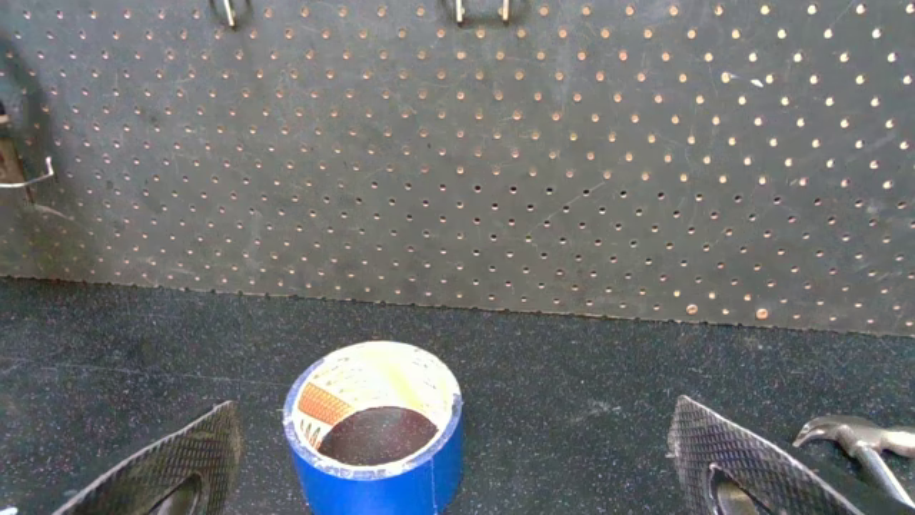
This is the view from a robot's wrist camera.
Q1. Compute the displacement from the fingertips to the hammer @ (862, 438) in the end-effector frame. In centimetres, please.
A1. 22.3 centimeters right, 13.3 centimeters down and 11.1 centimeters forward to reach the hammer @ (862, 438).

Q2. Compute the displacement from the fingertips to the blue tape roll @ (408, 487) in the end-effector frame. In centimetres, please.
A2. 2.3 centimeters left, 12.0 centimeters down and 6.7 centimeters forward to reach the blue tape roll @ (408, 487).

Q3. Checking alignment with the pegboard @ (624, 159): does the arm go left or right?
A3. Right, as far as I can tell.

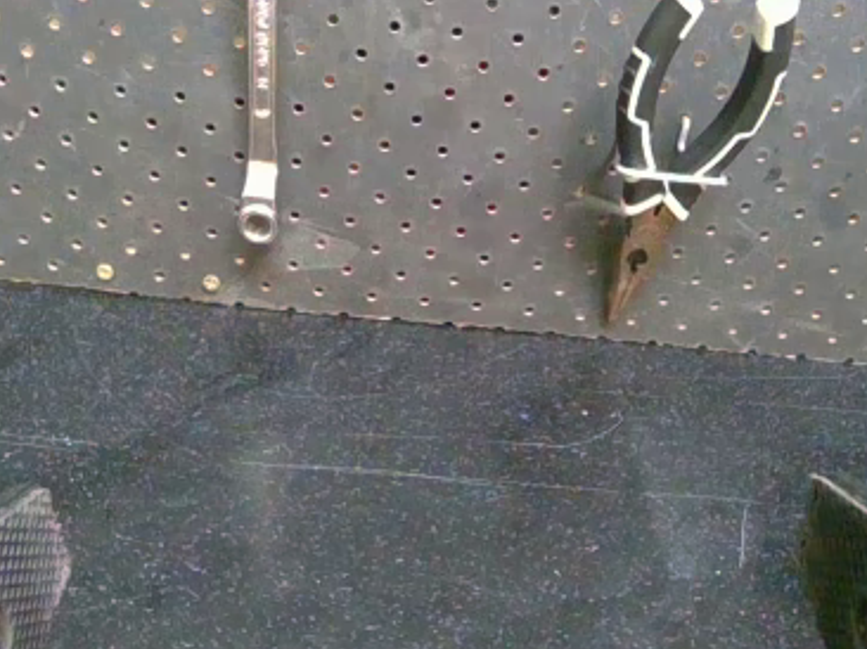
Q4. Compute the displacement from the fingertips to the wrench @ (264, 5) in the end-effector frame. In centimetres, please.
A4. 7.4 centimeters left, 2.4 centimeters up and 23.8 centimeters forward to reach the wrench @ (264, 5).

Q5. Checking alignment with the pliers @ (662, 181): does the arm go left or right?
A5. Right, as far as I can tell.

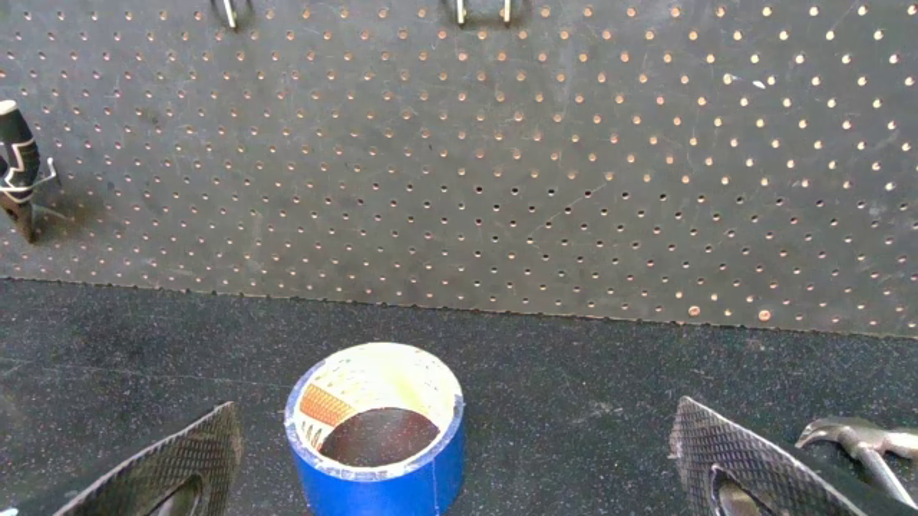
Q6. Compute the displacement from the fingertips to the hammer @ (862, 437) in the end-effector frame. In centimetres, please.
A6. 22.2 centimeters right, 13.4 centimeters down and 11.2 centimeters forward to reach the hammer @ (862, 437).

Q7. Checking alignment with the blue tape roll @ (412, 486): does the arm go left or right?
A7. Left, as far as I can tell.

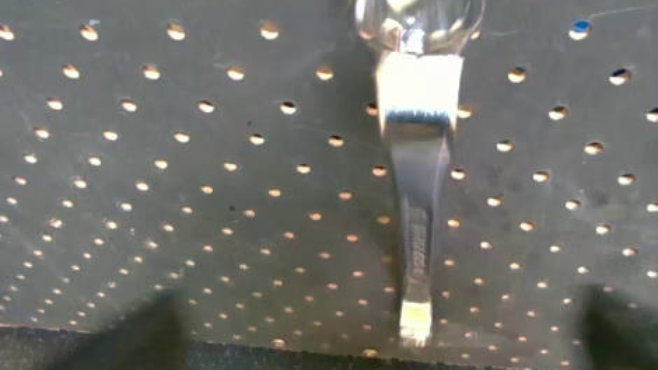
Q8. Compute the displacement from the fingertips to the pegboard @ (161, 159) in the end-effector frame. In centimetres, please.
A8. 7.7 centimeters left, 0.1 centimeters up and 6.4 centimeters forward to reach the pegboard @ (161, 159).

